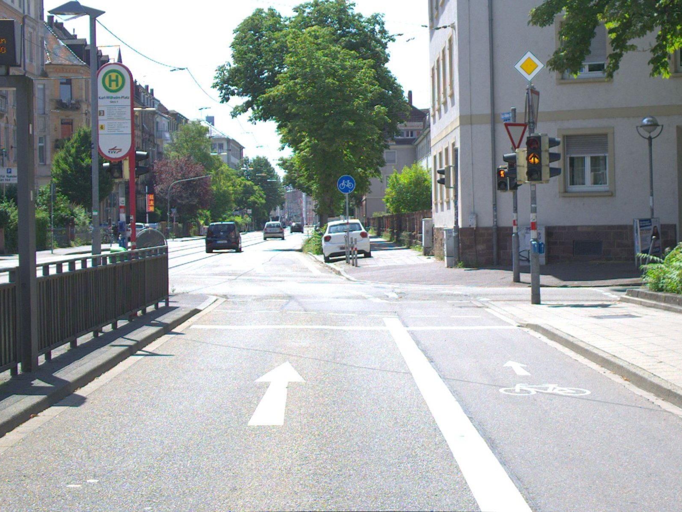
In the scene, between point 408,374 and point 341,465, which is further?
point 408,374

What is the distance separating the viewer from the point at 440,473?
8927 mm

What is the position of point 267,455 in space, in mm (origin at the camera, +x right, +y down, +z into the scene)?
(-474, 1275, 9420)

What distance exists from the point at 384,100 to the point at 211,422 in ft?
226

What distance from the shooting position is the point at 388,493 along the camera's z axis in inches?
324

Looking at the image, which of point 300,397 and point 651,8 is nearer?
point 300,397

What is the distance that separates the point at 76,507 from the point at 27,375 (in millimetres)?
5083

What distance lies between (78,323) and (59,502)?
7381 millimetres

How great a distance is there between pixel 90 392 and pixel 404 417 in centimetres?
320

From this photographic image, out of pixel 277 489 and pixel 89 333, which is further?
pixel 89 333

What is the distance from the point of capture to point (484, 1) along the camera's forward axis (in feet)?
130

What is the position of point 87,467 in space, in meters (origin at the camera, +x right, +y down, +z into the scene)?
(-1.57, 1.30, 9.06)

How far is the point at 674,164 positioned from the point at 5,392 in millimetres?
28017

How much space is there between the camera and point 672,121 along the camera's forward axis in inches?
1486

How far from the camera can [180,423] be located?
11.1 metres

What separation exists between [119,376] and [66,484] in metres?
5.90

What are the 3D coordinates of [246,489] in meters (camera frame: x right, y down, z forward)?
(-0.53, 1.31, 8.28)

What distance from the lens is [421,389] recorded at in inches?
527

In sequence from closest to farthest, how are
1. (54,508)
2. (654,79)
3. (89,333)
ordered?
1. (54,508)
2. (89,333)
3. (654,79)

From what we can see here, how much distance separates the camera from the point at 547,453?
31.5 ft

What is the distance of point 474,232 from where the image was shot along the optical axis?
131 ft

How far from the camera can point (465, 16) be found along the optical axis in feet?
134

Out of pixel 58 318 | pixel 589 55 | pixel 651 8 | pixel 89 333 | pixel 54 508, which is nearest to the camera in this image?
pixel 54 508
